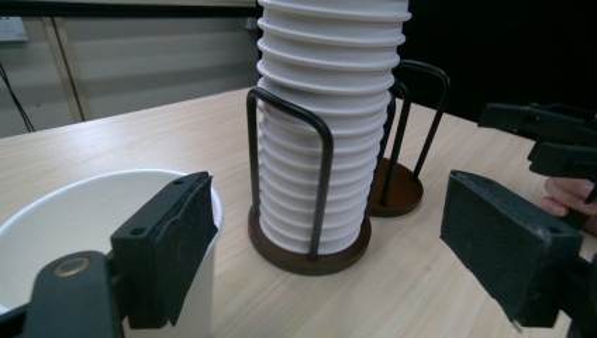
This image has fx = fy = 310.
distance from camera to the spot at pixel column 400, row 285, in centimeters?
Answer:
22.9 centimeters
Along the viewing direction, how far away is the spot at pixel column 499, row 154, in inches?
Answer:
17.3 inches
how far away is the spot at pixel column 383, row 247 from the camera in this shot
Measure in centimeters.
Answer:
26.2 centimeters
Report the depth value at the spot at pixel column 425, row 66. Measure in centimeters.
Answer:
29.6 centimeters
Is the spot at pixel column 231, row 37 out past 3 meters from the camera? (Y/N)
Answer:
N
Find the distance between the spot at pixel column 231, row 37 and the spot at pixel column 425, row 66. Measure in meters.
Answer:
1.598 meters
